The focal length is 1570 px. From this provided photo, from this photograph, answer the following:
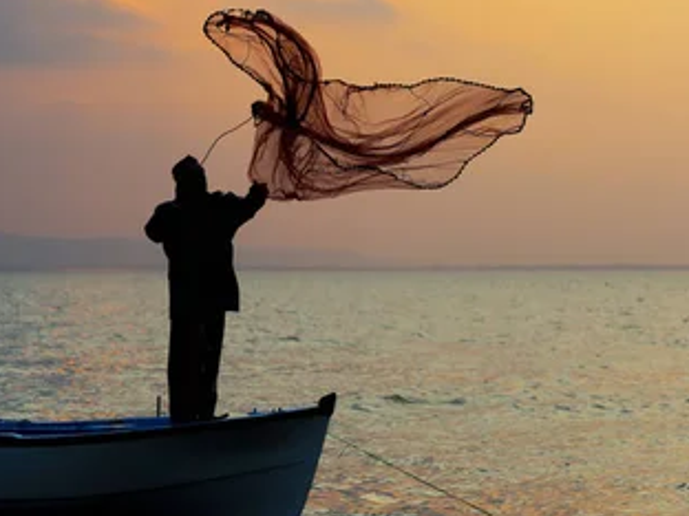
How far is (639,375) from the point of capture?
53275 millimetres

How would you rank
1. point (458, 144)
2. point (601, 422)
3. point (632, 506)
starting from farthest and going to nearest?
1. point (601, 422)
2. point (632, 506)
3. point (458, 144)

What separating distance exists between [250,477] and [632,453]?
13491mm

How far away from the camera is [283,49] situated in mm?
16102

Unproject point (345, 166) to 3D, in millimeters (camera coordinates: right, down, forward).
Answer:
(12, -942, 16150)

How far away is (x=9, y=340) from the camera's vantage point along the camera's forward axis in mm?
77714

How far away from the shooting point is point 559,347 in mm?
73778

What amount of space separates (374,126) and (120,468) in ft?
15.7

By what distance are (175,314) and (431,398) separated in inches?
1038

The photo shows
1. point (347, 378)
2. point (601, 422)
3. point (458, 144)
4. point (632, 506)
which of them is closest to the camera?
point (458, 144)

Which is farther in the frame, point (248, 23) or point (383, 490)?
point (383, 490)

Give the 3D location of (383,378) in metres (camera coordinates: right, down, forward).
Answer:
(1.26, 3.91, 51.05)

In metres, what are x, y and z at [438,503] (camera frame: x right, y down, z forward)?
(1.31, 3.42, 21.86)

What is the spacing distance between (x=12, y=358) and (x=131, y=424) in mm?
43562

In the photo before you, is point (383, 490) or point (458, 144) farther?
point (383, 490)

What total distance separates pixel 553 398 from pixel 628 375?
1089 cm

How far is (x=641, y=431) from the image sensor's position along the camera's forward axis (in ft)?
111

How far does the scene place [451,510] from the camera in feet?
69.7

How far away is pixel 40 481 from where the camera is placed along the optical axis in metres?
17.7

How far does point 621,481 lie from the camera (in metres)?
24.6

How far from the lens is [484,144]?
15.6m

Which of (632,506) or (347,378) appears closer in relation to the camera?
(632,506)

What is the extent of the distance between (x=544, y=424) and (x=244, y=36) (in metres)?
20.7
